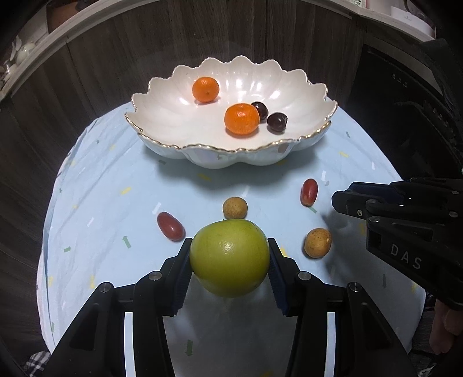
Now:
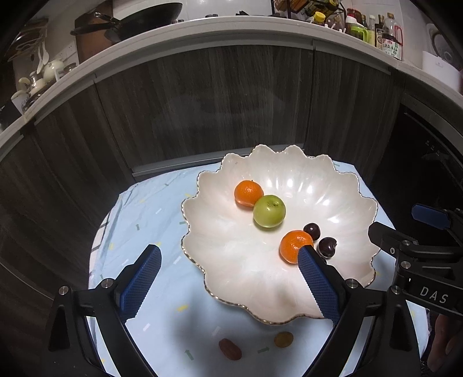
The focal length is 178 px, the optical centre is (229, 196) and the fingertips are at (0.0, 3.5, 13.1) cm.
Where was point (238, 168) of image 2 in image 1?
[188, 78]
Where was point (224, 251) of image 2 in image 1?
[171, 133]
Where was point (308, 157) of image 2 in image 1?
[256, 64]
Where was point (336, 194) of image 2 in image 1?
[287, 89]
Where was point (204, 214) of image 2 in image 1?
[154, 107]
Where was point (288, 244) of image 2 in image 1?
[232, 113]
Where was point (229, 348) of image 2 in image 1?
[168, 224]
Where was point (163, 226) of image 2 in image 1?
[120, 133]
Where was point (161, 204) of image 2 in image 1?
[120, 121]
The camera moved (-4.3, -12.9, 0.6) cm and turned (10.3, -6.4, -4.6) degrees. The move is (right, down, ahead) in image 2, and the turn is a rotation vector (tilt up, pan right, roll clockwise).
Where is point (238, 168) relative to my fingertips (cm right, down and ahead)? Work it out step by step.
In image 1: (188, 78)
Lens distortion: too large to triangulate
Depth by eye ~ 31.3 cm
Right of the camera = (x - centre x) * depth / focal length = (238 - 229) * 31.3 / 178 = 1.6 cm
Down from the camera = (y - centre y) * depth / focal length = (168 - 196) * 31.3 / 178 = -4.9 cm
Offset = (right, down, depth) - fingertips = (1.6, -4.9, 31.3) - (0.0, 3.5, 13.1) = (1.6, -8.4, 18.2) cm
Between the fingers? no
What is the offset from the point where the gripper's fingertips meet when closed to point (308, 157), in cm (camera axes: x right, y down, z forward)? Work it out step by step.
In image 1: (256, 64)
Lens distortion: too large to triangulate
Depth by eye ~ 30.2 cm
Right of the camera ~ 14.8 cm
Down from the camera ~ -7.3 cm
Offset = (right, down, depth) - fingertips = (14.8, -7.3, 30.2) - (0.0, 3.5, 13.1) = (14.8, -10.8, 17.1) cm
Between the fingers? no
